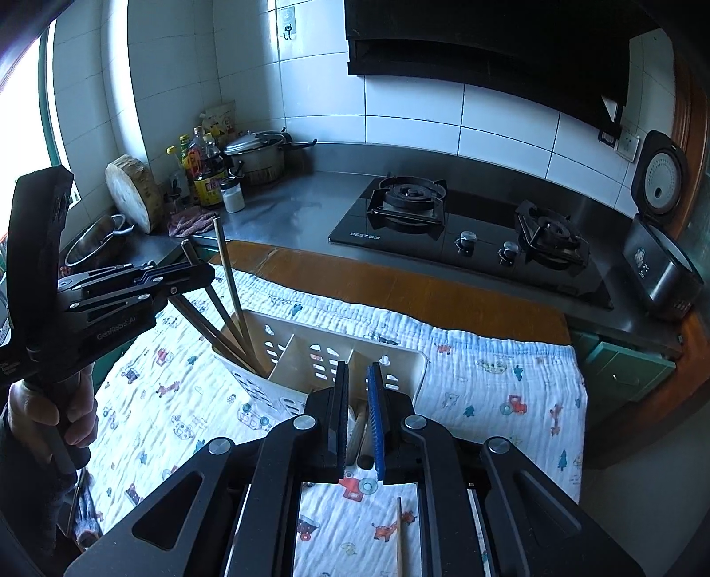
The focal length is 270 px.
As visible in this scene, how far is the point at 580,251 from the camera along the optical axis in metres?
0.554

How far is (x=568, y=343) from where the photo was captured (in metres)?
0.387

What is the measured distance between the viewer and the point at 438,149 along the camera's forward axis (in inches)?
31.64

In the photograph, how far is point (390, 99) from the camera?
0.727m

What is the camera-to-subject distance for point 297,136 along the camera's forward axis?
930mm

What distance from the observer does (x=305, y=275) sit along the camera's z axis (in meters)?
0.531

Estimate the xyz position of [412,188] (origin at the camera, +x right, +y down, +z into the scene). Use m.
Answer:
(0.168, -0.329, 0.733)

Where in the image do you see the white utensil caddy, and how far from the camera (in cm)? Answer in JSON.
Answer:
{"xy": [306, 351], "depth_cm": 27.8}

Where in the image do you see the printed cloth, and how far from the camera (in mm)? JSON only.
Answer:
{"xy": [488, 382], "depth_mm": 350}

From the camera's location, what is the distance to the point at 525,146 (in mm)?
666

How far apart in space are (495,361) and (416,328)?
5.42 inches

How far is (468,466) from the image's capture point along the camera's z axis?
6.2 cm

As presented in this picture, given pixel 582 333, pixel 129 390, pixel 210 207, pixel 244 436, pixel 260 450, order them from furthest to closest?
1. pixel 210 207
2. pixel 582 333
3. pixel 129 390
4. pixel 244 436
5. pixel 260 450

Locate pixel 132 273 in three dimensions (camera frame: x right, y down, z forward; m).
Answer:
(-0.166, -0.022, 0.155)

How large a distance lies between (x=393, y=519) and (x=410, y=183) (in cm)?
81.5

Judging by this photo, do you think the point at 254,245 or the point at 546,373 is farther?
the point at 254,245

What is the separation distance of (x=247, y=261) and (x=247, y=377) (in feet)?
1.315

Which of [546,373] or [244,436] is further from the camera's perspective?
[546,373]

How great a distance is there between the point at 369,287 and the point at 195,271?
1.179 feet
